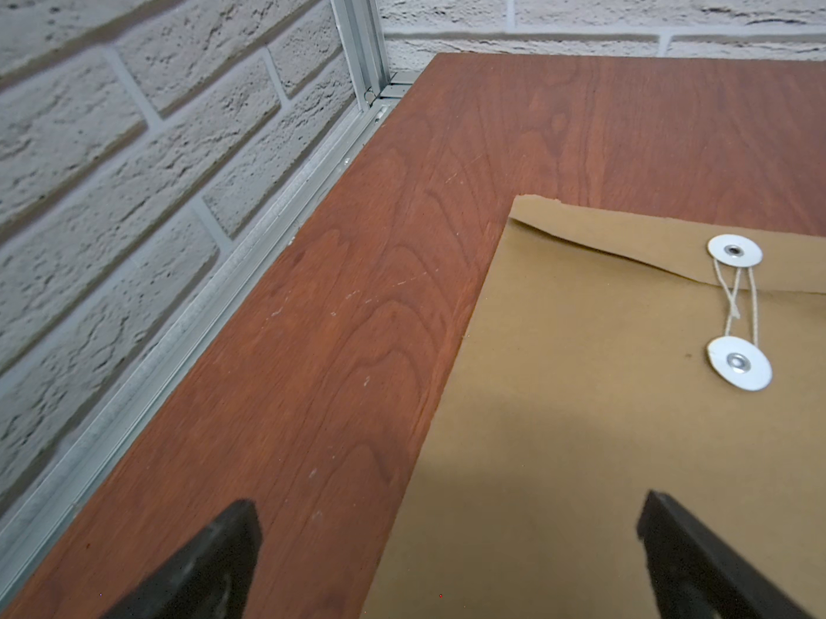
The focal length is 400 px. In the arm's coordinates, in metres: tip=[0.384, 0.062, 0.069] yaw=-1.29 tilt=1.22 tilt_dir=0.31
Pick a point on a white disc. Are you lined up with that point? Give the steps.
White disc: at (739, 362)
Spot straight below the gripper: (471, 562)
Error right in the picture ≈ 0.117 m
Error up in the picture ≈ 0.064 m
Picture right, in the arm's axes = (cos(yaw), sin(yaw)) = (cos(-1.29), sin(-1.29)) = (0.277, -0.961)
Picture up, in the arm's axes = (-sin(yaw), cos(yaw)) = (0.961, 0.277)
Move = error right * picture right + error up * picture up = 0.117 * (0.277, -0.961) + 0.064 * (0.961, 0.277) = (0.094, -0.095) m
New position = tip + move = (0.384, 0.062) + (0.094, -0.095) = (0.478, -0.033) m
Length of the move = sqrt(0.094^2 + (-0.095)^2) = 0.134 m
Lined up (within 0.02 m)? 0.134 >= 0.02, so no
